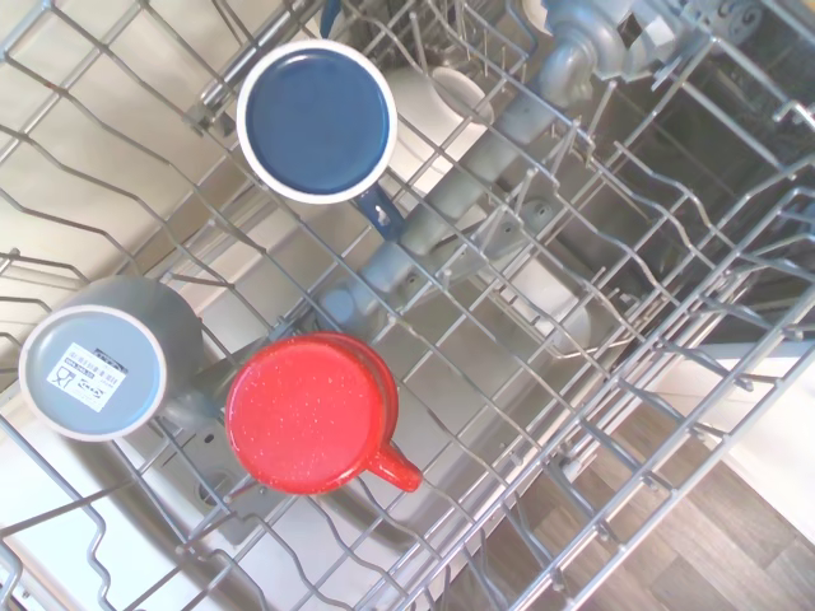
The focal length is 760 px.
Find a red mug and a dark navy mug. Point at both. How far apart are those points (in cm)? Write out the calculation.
Red mug: pixel (313, 411), depth ~ 38.5 cm
Dark navy mug: pixel (316, 122), depth ~ 41.3 cm
Gap in the image plane ~ 15.3 cm
Depth gap = 41.3 - 38.5 = 2.8 cm
Distance = sqrt(gap in the image plane**2 + depth gap**2) = sqrt(15.3**2 + 2.8**2) = 15.6 cm
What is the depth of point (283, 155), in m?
0.41
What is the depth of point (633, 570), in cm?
113.7
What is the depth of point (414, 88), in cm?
79.2
